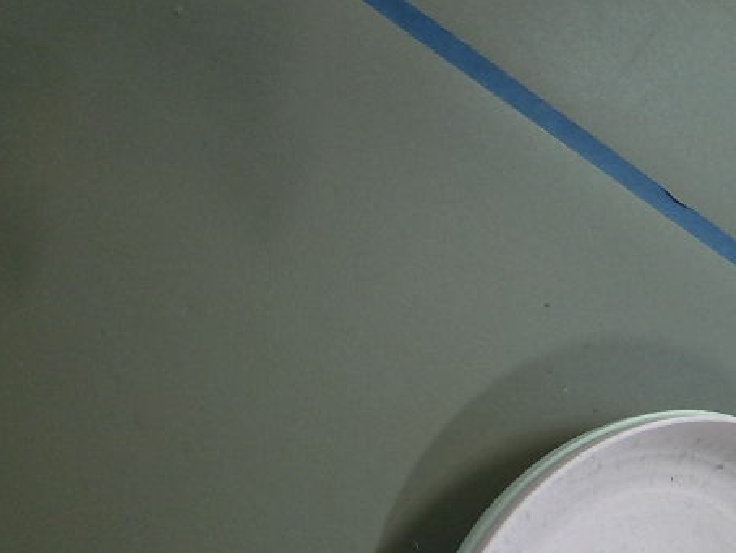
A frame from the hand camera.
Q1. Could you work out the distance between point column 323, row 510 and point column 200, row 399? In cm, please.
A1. 6.4 centimeters.

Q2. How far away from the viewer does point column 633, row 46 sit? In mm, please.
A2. 323 millimeters.

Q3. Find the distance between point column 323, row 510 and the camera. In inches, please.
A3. 11.3 inches.

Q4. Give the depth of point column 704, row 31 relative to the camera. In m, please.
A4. 0.334 meters.

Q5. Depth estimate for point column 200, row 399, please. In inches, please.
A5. 10.7 inches.

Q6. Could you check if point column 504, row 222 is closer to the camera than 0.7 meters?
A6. Yep.

